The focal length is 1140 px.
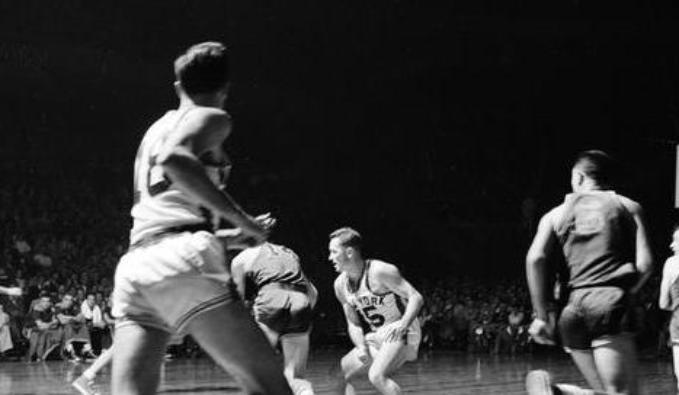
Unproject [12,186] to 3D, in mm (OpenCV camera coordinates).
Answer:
(-8130, -272, 28282)

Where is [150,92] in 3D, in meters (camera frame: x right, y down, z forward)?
(-4.94, -2.76, 29.88)

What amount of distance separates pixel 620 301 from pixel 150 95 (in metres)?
25.3

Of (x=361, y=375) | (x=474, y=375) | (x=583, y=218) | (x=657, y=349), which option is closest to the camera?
(x=583, y=218)

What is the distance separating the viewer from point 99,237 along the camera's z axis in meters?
27.9

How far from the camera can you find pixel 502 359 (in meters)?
24.6

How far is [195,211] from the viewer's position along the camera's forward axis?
390cm

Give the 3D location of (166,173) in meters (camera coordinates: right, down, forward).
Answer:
(-0.57, -0.08, 3.74)

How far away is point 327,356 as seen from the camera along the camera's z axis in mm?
25051

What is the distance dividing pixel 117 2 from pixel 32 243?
6052 mm

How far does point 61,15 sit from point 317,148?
9.63m

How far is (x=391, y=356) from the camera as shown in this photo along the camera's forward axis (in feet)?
27.3

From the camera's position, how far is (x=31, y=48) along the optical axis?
27.3 metres

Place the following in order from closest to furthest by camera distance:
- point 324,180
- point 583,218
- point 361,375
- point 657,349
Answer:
point 583,218 → point 361,375 → point 657,349 → point 324,180

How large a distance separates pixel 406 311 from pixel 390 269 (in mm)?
333

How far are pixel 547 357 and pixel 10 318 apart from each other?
1173 centimetres

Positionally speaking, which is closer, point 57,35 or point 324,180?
point 57,35

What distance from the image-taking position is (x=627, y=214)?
610 centimetres

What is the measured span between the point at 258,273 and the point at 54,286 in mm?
14368

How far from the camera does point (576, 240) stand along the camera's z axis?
6.11m

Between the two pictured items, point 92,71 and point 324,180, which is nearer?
point 92,71

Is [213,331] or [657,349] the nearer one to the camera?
[213,331]

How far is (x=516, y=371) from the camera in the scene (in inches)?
793
